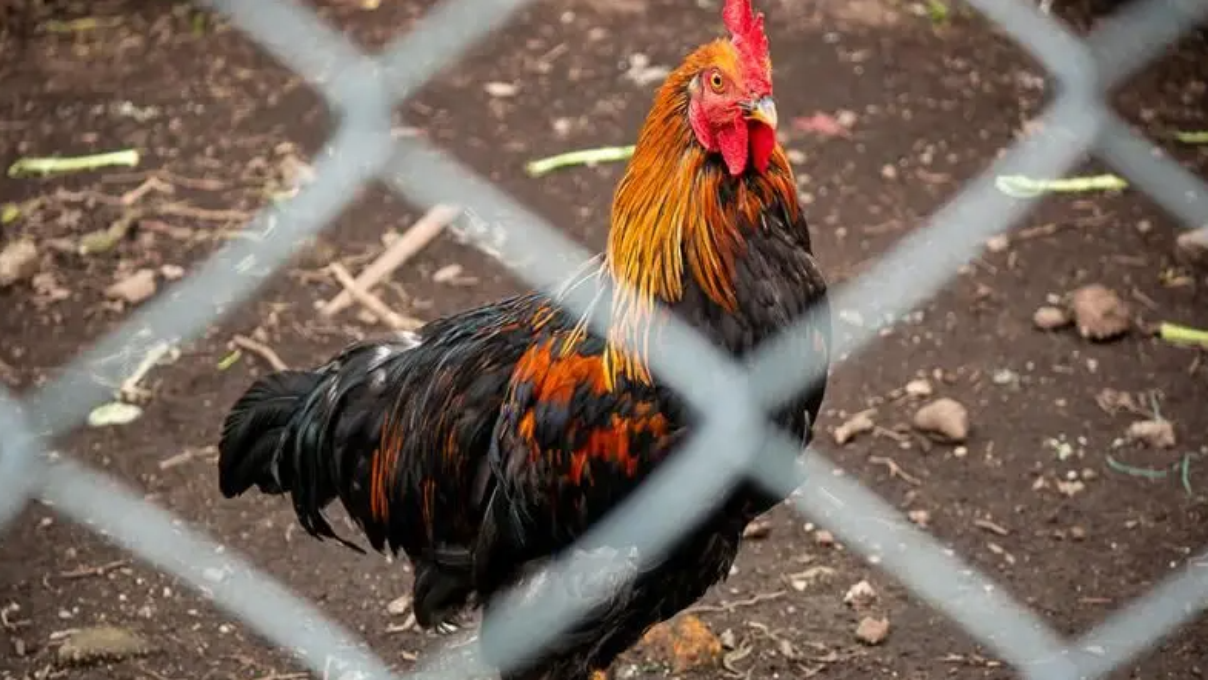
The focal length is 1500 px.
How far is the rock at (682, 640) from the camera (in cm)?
289.3
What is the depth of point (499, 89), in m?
4.53
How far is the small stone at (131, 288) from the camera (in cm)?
379.3
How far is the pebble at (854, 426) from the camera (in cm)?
337.9
